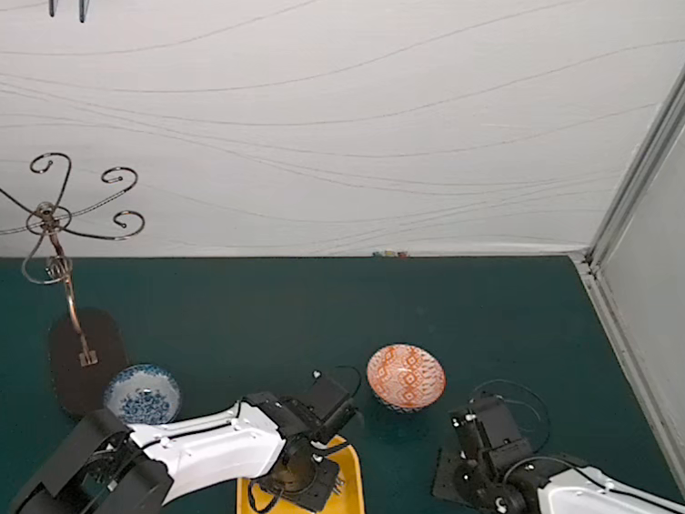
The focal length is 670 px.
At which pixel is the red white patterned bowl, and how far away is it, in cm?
(406, 376), 105.9 cm
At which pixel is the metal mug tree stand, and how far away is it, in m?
(51, 222), 0.839 m
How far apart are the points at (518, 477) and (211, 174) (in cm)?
69.8
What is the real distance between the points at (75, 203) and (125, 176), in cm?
7.4
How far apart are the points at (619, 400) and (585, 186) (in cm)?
37.6
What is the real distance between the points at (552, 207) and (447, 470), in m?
0.610
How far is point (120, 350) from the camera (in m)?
1.077
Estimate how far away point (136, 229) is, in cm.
80.2
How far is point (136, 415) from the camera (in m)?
1.012
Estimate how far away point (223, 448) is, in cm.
59.6
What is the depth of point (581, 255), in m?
1.285
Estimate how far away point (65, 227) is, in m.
0.829
